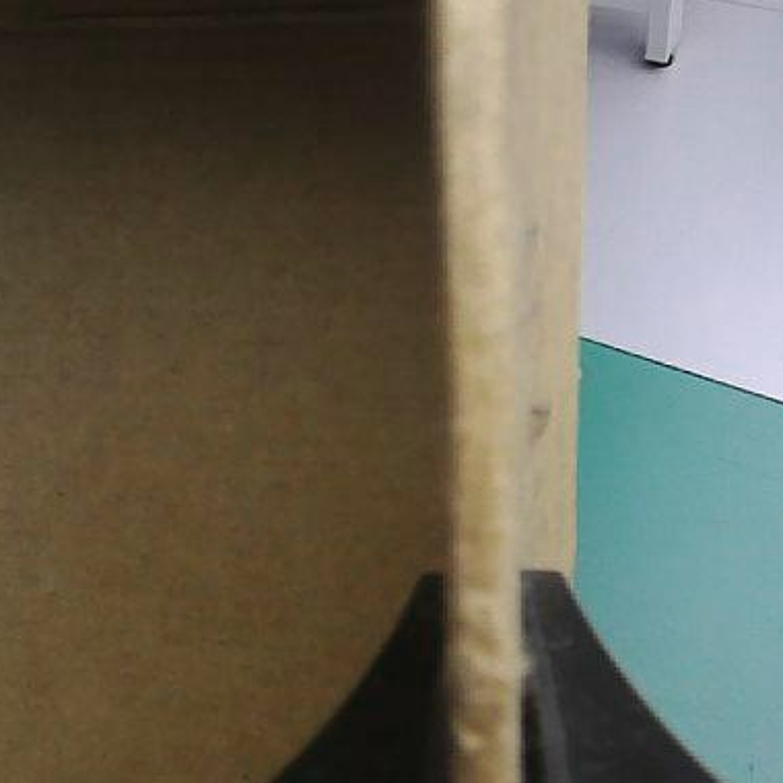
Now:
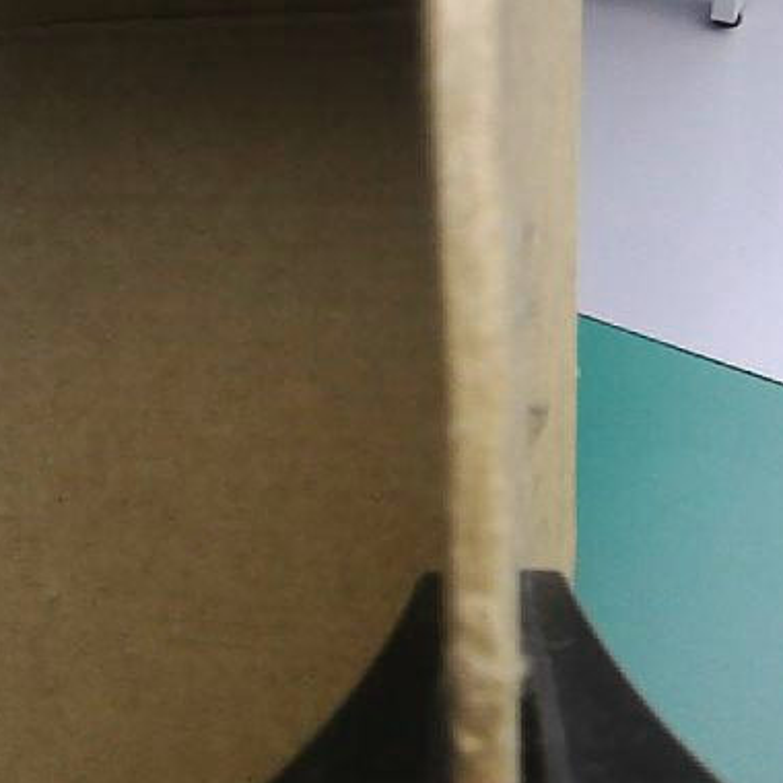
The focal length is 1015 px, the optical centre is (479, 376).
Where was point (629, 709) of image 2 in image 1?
on the gripper
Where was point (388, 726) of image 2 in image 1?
on the gripper
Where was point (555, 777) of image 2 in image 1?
on the gripper
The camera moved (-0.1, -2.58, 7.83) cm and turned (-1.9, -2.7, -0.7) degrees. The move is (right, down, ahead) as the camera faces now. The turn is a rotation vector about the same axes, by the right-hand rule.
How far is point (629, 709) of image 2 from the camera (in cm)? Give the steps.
In image 1: it moves with the camera, so can't triangulate
Depth ~ 8.8 cm
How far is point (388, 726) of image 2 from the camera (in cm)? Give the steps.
In image 1: it moves with the camera, so can't triangulate
Depth ~ 8.4 cm
